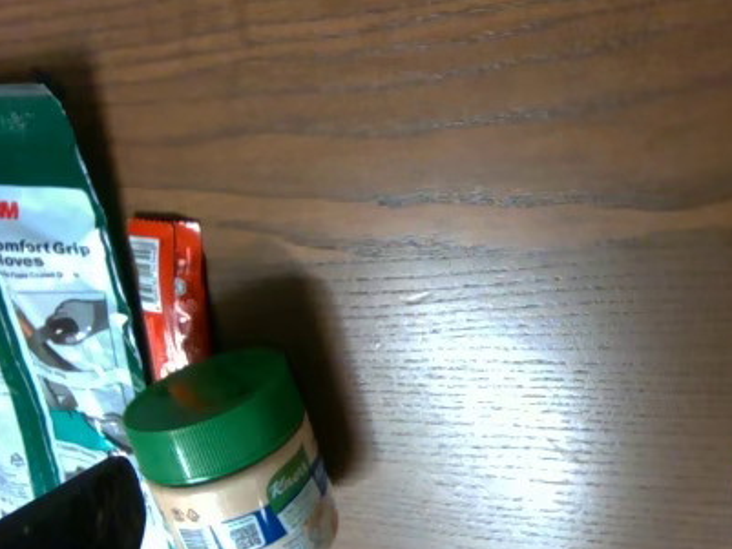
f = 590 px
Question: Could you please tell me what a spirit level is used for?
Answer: A spirit level is used to check whether a surface is perfectly horizontal or vertical.

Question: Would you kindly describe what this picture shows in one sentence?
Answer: A jar with a green lid, a small red packet and a green and white 3M glove package lie on the left side of a brown wood-grain surface.

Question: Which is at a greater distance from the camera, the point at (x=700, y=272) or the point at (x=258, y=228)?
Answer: The point at (x=258, y=228)

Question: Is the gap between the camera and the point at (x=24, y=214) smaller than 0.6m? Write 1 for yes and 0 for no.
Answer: 1

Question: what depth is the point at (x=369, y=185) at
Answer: 0.224m

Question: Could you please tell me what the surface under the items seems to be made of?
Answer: Wood or wood-look material

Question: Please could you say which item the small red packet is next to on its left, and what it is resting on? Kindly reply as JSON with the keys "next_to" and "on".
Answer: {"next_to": "glove package", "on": "brown wood-grain surface"}

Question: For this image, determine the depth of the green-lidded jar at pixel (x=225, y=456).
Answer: 0.220m

